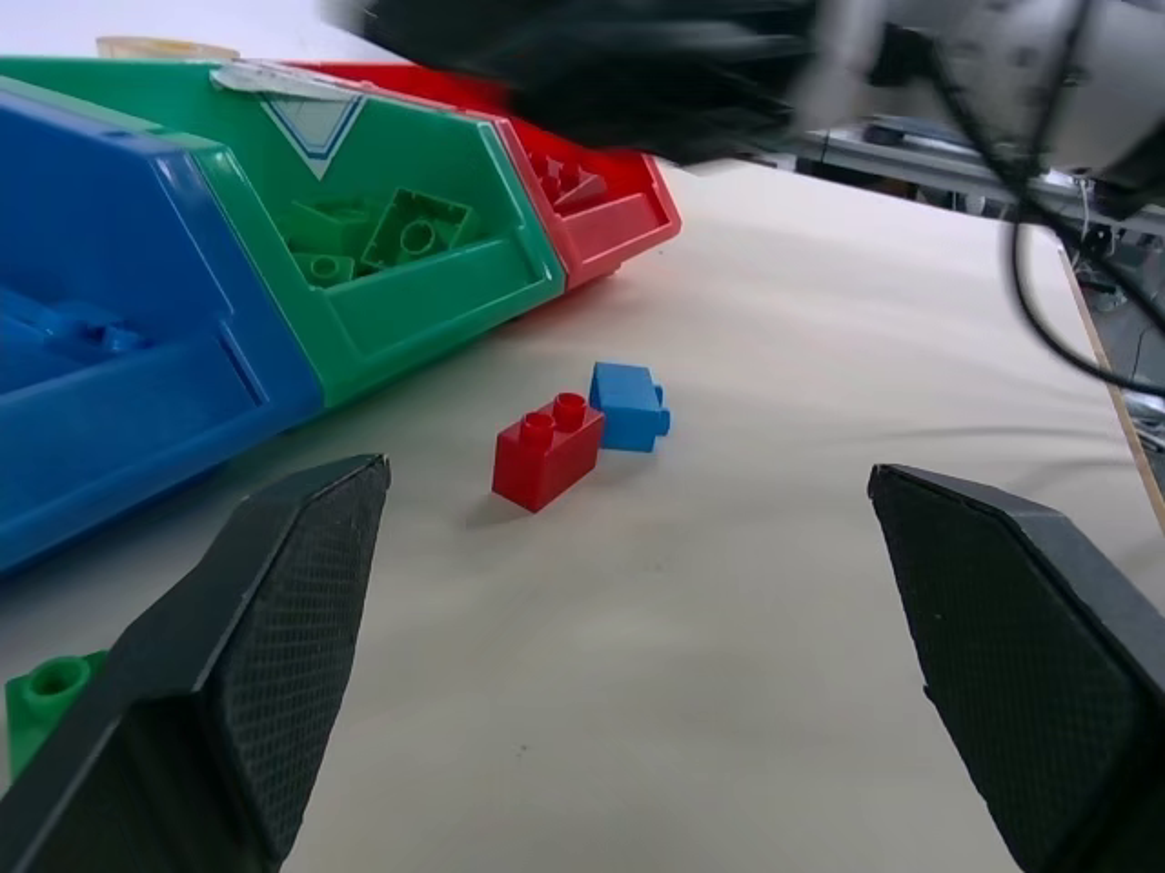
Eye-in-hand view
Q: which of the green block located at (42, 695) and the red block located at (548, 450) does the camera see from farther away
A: the red block
